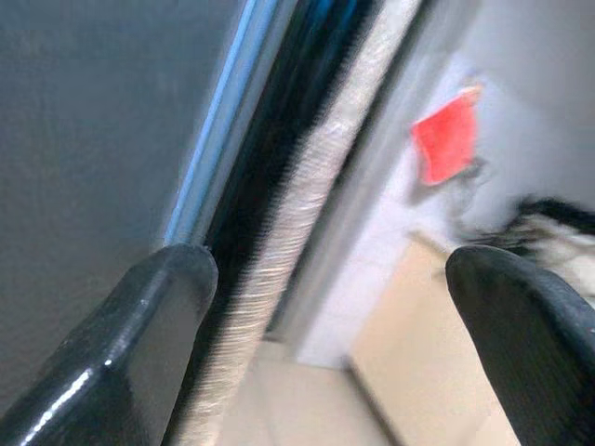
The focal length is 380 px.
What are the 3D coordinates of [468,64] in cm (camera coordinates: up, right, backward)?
(42.2, 43.1, -97.6)

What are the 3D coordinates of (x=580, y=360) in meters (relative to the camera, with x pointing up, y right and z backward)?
(-0.021, 0.042, -0.057)

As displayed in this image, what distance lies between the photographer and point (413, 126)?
40.09 inches

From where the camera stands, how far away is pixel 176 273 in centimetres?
7.3

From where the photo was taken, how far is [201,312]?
86 millimetres

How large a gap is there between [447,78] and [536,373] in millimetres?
1051

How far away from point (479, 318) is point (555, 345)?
0.023m

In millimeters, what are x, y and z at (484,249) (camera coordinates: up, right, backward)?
(-6, 44, -90)

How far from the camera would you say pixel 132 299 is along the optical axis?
6.3 cm

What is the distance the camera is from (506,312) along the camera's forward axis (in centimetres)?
7.3

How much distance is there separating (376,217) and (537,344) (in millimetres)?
1026

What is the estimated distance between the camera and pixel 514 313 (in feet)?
0.230

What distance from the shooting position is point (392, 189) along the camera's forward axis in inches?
41.74

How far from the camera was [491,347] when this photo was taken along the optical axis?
0.256ft

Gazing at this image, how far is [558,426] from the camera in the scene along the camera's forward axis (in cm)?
6.1

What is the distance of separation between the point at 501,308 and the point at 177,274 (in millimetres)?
64
